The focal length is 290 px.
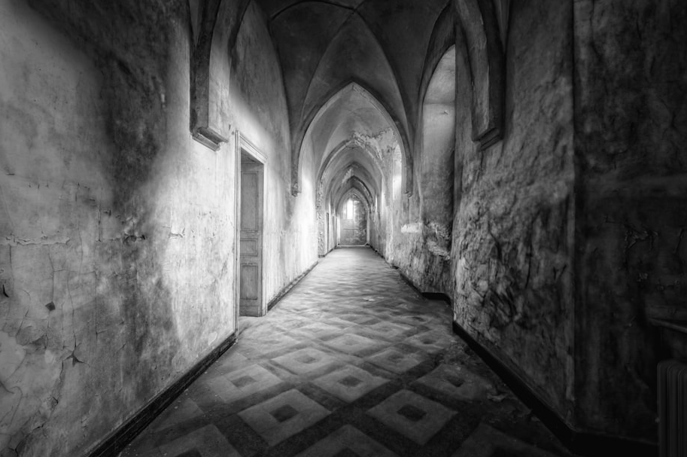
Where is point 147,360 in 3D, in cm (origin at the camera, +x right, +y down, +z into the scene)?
(-142, 95, 204)

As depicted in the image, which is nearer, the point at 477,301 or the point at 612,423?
the point at 612,423

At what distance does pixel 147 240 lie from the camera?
2.08 metres

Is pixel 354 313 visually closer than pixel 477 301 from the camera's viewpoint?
No

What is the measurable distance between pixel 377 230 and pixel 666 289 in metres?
16.3

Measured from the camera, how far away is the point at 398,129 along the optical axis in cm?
725

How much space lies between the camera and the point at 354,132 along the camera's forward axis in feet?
38.2

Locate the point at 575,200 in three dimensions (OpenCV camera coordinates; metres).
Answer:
(1.44, -0.17, 1.80)

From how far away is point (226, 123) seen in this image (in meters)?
3.08

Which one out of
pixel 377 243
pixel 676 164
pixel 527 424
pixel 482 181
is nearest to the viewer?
pixel 676 164

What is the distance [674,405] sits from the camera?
1451 millimetres

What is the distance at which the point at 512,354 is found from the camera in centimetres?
247

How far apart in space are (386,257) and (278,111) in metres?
8.43

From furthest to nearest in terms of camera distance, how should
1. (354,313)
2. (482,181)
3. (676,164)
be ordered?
(354,313) → (482,181) → (676,164)

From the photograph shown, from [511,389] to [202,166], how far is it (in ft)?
11.5

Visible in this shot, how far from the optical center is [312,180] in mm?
10475

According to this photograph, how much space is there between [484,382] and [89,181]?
3.29 m

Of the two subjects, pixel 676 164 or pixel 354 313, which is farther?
pixel 354 313

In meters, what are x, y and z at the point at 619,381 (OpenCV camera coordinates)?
(1.62, 0.90, 1.71)

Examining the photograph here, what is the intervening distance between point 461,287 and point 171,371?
325 centimetres

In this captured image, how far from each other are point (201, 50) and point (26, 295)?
249 cm

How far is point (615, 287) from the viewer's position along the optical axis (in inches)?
68.0

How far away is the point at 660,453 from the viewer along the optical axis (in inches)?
60.5
